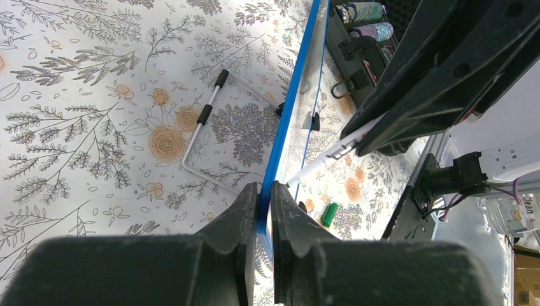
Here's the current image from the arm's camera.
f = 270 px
Depth to the surface at (385, 121), please. [centimeters] Digits only.

18.0

Give the depth of the surface at (165, 182) relative to the camera. [centimeters] Digits only.

28.8

Of the two, the surface at (453, 187) and the surface at (409, 81), which is closest to the camera?

surface at (409, 81)

closest to cam between the surface at (474, 247) and the surface at (67, 138)?

surface at (67, 138)

